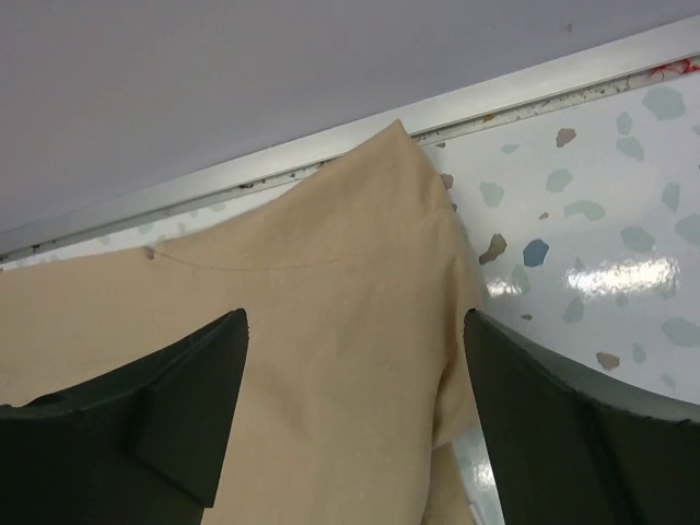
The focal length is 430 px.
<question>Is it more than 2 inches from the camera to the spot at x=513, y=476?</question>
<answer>Yes</answer>
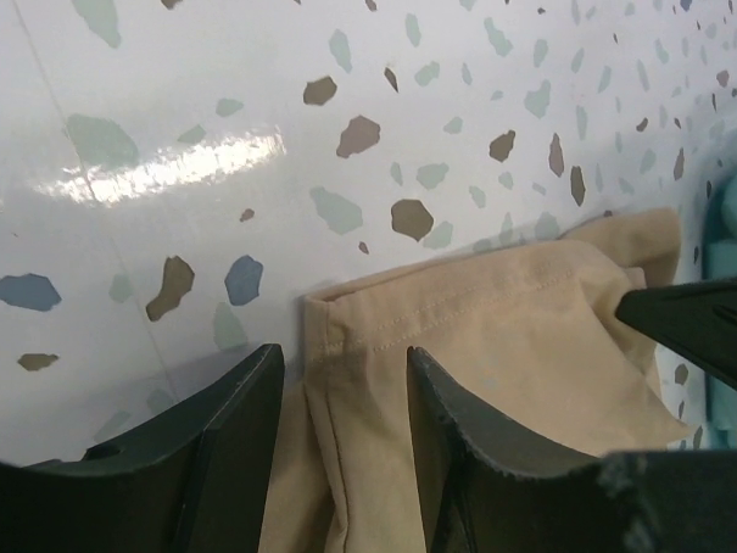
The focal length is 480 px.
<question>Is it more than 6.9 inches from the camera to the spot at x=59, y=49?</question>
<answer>No</answer>
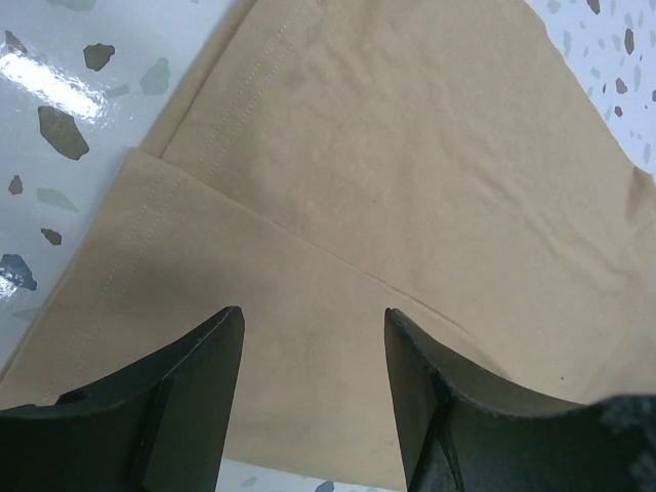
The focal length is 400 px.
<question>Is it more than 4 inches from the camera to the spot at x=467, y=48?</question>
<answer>Yes</answer>
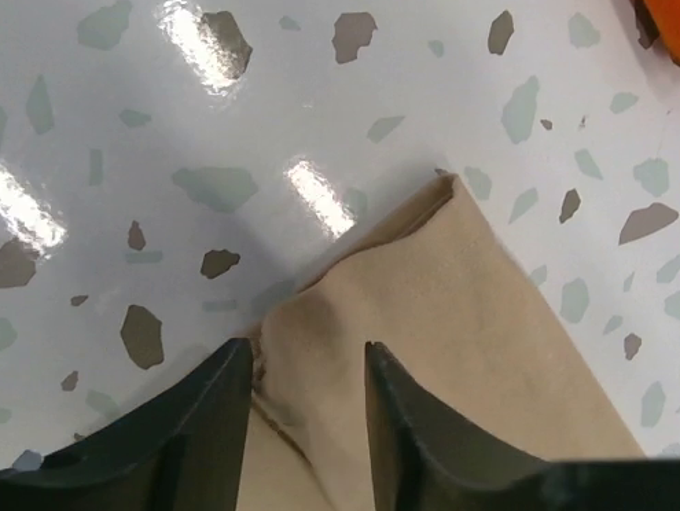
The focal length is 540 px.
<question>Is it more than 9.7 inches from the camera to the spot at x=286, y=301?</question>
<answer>No</answer>
